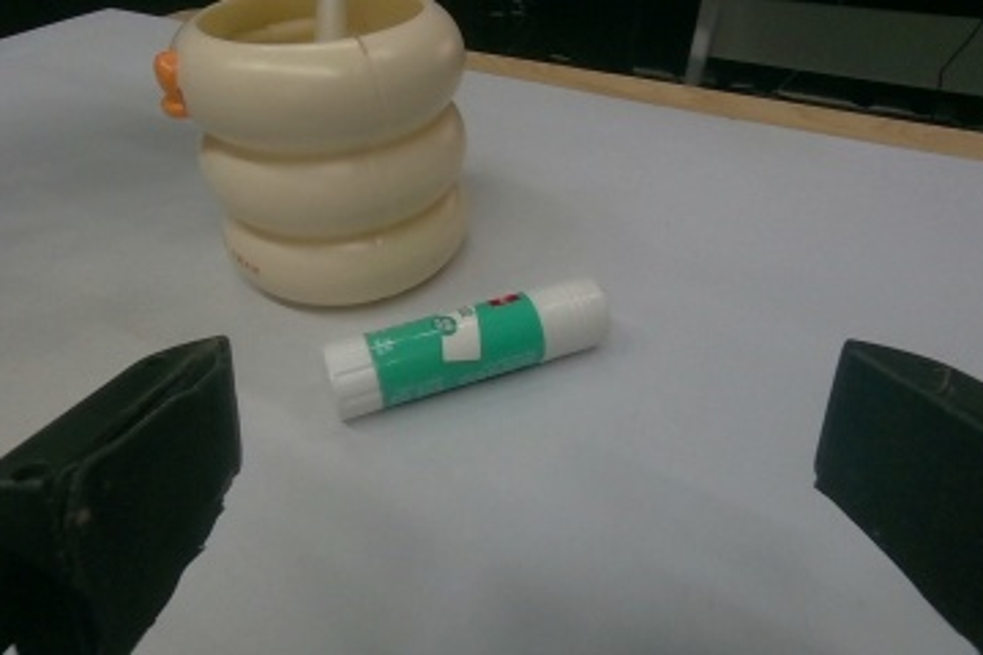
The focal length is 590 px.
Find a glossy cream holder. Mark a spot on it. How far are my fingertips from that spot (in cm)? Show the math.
Where the fingertips would meet: at (512, 373), depth ≈ 11.2 cm
Glossy cream holder: at (329, 151), depth ≈ 19.0 cm
Ahead = object depth − fingertip depth = 19.0 − 11.2 = 7.8 cm
Right of the fingertips ≈ -5.2 cm
Down from the fingertips ≈ -6.5 cm
Straight-line distance = √(ahead² + right² + down²) = √(7.8² + (-5.2)² + (-6.5)²) = 11.4 cm
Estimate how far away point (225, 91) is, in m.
0.177
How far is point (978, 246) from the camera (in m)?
0.259
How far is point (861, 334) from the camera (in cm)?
22.1
